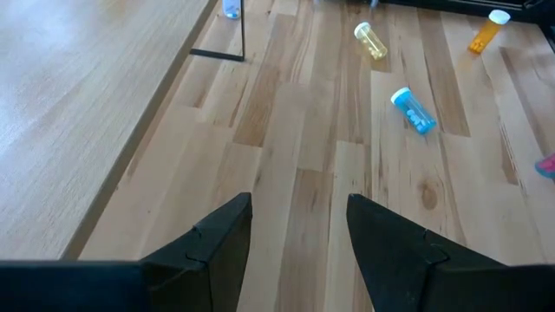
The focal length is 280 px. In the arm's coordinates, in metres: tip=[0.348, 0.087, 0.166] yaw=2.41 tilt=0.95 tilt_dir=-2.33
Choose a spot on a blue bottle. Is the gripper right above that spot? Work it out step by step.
Blue bottle: pixel (405, 102)
Going straight down, the gripper lands at: (283, 289)
Gap right in the image ≈ 0.164 m
Gap up in the image ≈ 0.228 m
Image right, in the arm's axes = (cos(yaw), sin(yaw)) = (cos(2.41), sin(2.41)) = (-0.744, 0.668)
Image up, in the arm's axes = (-sin(yaw), cos(yaw)) = (-0.668, -0.744)
Move = gap right * image right + gap up * image up = 0.164 * (-0.744, 0.668) + 0.228 * (-0.668, -0.744) = (-0.274, -0.060) m
Target = tip + move = (0.348, 0.087) + (-0.274, -0.060) = (0.074, 0.027) m
Length of the move = sqrt((-0.274)^2 + (-0.060)^2) = 0.280 m
Lined up (within 0.02 m)? 0.280 >= 0.02, so no
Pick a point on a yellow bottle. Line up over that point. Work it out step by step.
Yellow bottle: pixel (365, 35)
Going straight down, the gripper lands at: (283, 289)
Gap right in the image ≈ 0.133 m
Gap up in the image ≈ 0.372 m
Image right, in the arm's axes = (cos(yaw), sin(yaw)) = (cos(2.41), sin(2.41)) = (-0.744, 0.668)
Image up, in the arm's axes = (-sin(yaw), cos(yaw)) = (-0.668, -0.744)
Move = gap right * image right + gap up * image up = 0.133 * (-0.744, 0.668) + 0.372 * (-0.668, -0.744) = (-0.347, -0.188) m
Target = tip + move = (0.348, 0.087) + (-0.347, -0.188) = (0.001, -0.101) m
Length of the move = sqrt((-0.347)^2 + (-0.188)^2) = 0.395 m
Lined up before the move (within 0.02 m)? 0.395 >= 0.02, so no
